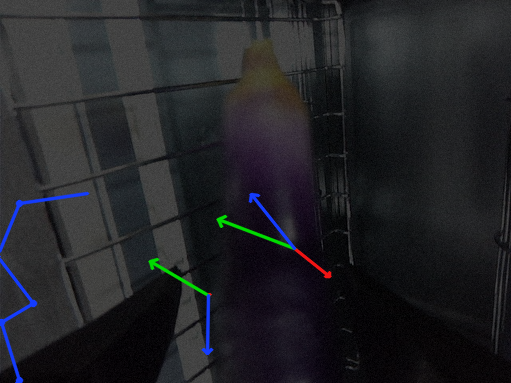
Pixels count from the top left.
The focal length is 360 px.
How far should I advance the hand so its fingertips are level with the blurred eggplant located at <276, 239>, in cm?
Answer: 2.1 centimetres
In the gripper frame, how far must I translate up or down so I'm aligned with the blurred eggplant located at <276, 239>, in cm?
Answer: up 0.3 centimetres
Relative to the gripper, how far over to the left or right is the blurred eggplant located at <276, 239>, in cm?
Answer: right 0.5 centimetres
